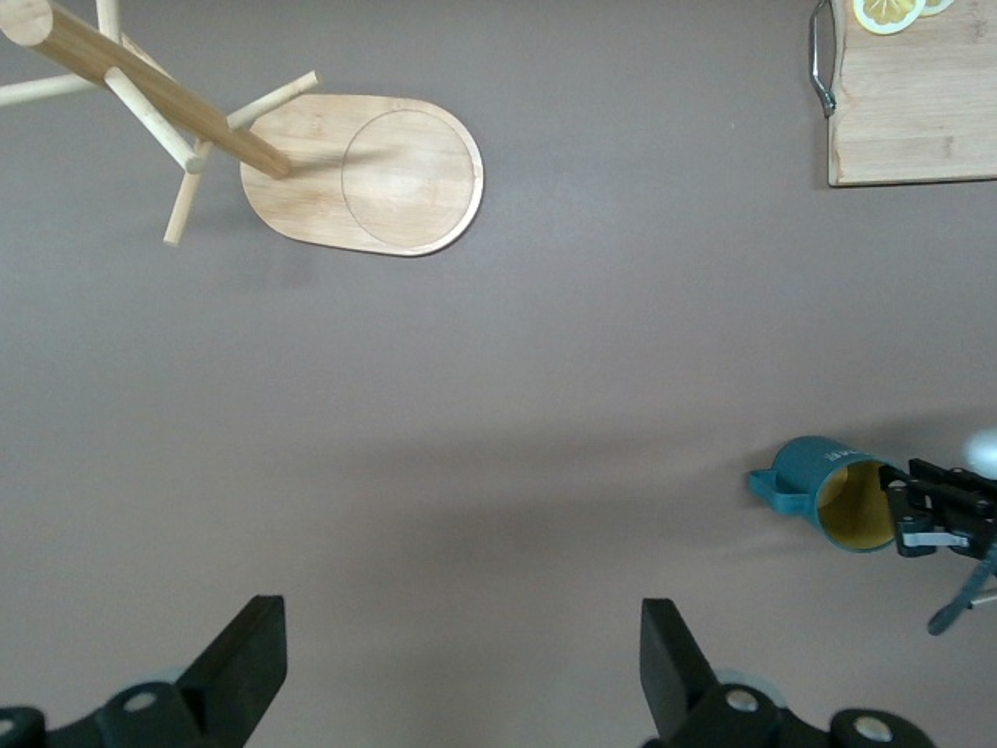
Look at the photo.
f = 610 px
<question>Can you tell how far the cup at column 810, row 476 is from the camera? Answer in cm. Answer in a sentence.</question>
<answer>The distance between the camera and the cup at column 810, row 476 comes out to 51.0 centimetres.</answer>
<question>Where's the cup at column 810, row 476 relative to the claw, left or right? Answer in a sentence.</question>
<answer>The cup at column 810, row 476 is positioned to the gripper's right.</answer>
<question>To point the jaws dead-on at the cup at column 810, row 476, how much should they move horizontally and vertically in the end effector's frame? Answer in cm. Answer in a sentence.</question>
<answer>It's 27.1 centimetres to the right and 4.9 centimetres down in the gripper's frame.</answer>
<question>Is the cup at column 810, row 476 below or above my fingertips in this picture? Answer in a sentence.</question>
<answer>In the picture, the cup at column 810, row 476 is above the fingertips.</answer>
